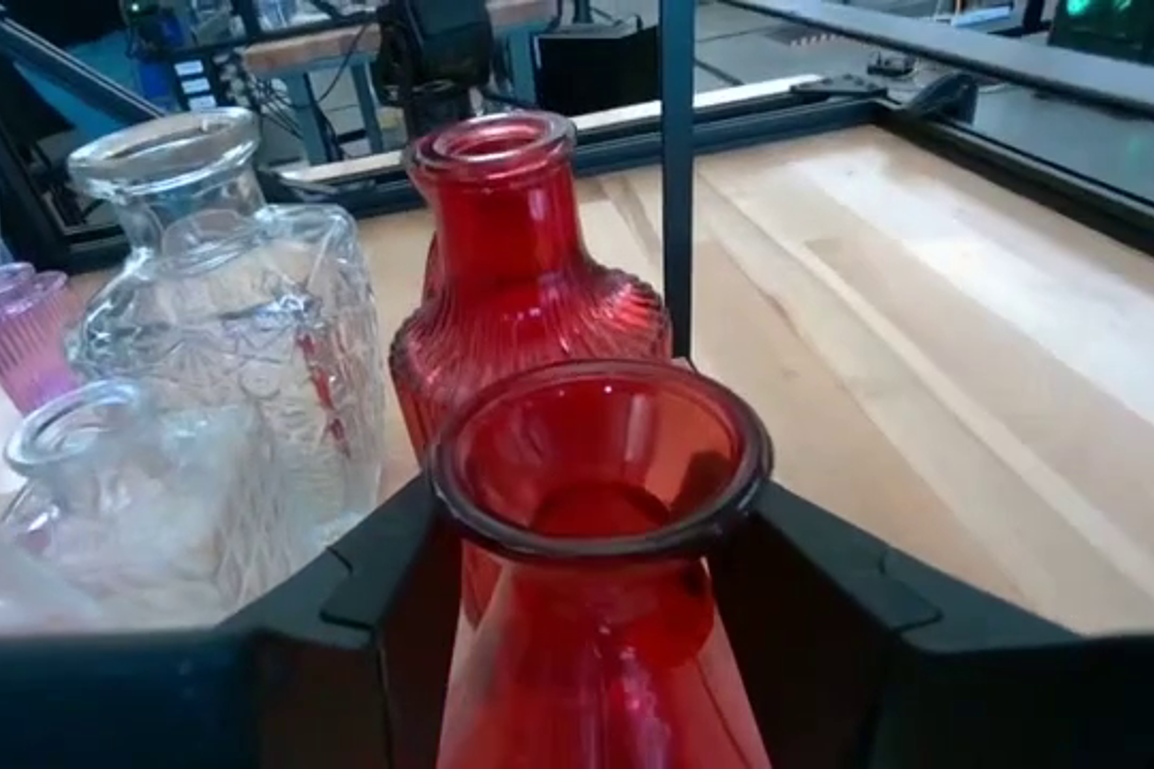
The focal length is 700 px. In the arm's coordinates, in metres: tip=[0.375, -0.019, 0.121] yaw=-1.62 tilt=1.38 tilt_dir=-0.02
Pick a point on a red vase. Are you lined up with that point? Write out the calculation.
Red vase: at (599, 562)
Going straight down, the gripper lands at: (574, 501)
Error right in the picture ≈ 0.001 m
Error up in the picture ≈ -0.028 m
Picture right, in the arm's axes = (cos(yaw), sin(yaw)) = (cos(-1.62), sin(-1.62)) = (-0.049, -0.999)
Picture up, in the arm's axes = (-sin(yaw), cos(yaw)) = (0.999, -0.049)
Move = error right · picture right + error up · picture up = 0.001 · (-0.049, -0.999) + (-0.028) · (0.999, -0.049) = (-0.028, 0.000) m
New position = tip + move = (0.375, -0.019) + (-0.028, 0.000) = (0.347, -0.019) m
Distance to move = √((-0.028)² + 0.000²) = 0.028 m
Lined up (within 0.02 m)? 0.028 ≥ 0.02, so no
